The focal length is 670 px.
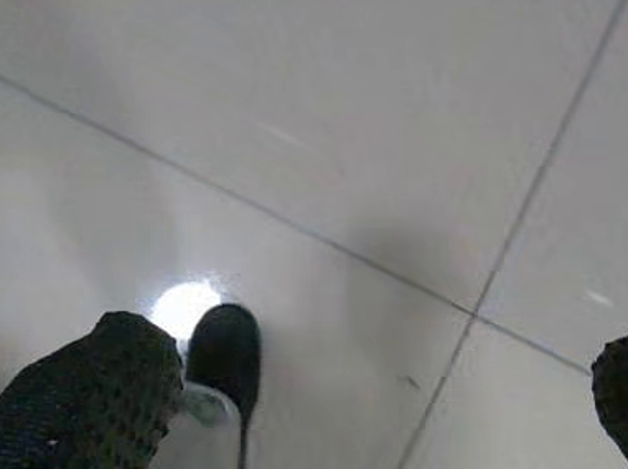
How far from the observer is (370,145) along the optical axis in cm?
61.7

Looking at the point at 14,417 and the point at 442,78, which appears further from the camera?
the point at 442,78

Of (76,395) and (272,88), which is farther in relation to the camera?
(272,88)

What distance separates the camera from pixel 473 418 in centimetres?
60.6

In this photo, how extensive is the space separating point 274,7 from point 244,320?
28.3 centimetres

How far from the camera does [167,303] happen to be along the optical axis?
1.981 ft

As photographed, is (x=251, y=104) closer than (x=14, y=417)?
No

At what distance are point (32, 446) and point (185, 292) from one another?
0.547 m

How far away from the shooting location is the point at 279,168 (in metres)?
0.612

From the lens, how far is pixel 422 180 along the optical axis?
2.023ft

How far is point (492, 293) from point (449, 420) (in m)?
0.125

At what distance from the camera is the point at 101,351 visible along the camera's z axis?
8.5 centimetres

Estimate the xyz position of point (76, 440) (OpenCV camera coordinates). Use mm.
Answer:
(-25, 22, 70)

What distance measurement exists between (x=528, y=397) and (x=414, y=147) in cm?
25.8

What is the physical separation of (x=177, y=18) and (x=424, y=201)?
275 millimetres

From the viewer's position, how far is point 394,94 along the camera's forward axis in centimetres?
62.2

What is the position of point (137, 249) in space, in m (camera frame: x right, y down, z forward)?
(-0.158, 0.014, 0.602)

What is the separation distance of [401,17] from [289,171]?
0.176 m

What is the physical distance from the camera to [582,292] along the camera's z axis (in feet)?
2.023

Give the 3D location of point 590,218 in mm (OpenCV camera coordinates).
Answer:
(262, -15, 623)

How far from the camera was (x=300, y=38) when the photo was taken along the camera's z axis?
62.0cm
